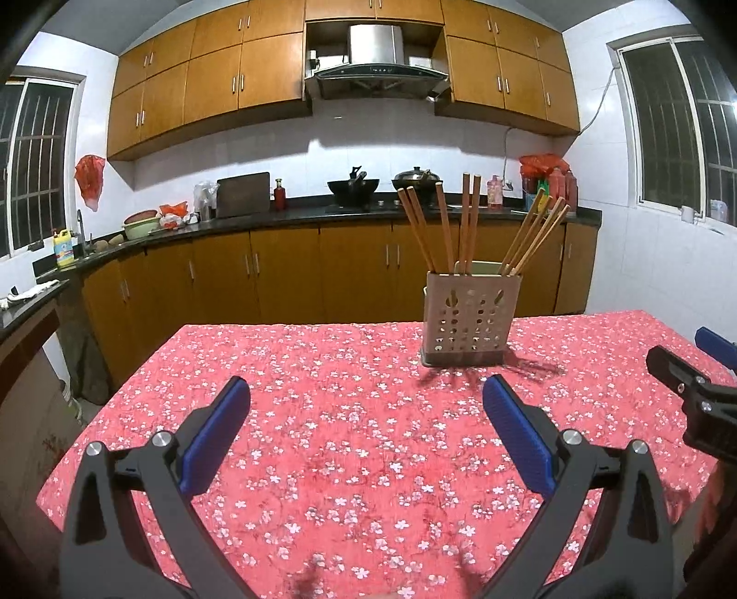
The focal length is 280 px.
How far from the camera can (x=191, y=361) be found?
39.7cm

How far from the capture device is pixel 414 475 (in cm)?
22.6

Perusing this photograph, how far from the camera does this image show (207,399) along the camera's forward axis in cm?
31.7

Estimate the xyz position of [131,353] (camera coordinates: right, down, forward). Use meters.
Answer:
(-1.314, 0.292, 1.146)

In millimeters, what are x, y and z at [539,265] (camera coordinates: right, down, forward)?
(1079, -220, 1532)

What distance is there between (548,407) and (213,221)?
6.310 feet

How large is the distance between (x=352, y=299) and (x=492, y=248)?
84.5 centimetres

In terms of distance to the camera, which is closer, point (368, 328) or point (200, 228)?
point (368, 328)

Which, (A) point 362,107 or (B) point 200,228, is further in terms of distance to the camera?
(A) point 362,107

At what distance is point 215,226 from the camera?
4.554 feet

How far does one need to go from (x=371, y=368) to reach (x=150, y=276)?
1.686 meters

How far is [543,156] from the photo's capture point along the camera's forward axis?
169.6 centimetres

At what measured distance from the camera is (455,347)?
0.382 m

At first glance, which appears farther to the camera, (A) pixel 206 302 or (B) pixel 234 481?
(A) pixel 206 302

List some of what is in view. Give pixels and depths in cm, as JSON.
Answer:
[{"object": "holder", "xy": [470, 318], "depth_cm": 36.2}]

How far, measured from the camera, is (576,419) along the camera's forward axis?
0.840 feet

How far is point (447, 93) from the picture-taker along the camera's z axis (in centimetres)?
137.2

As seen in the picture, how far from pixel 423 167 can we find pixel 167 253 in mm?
1760
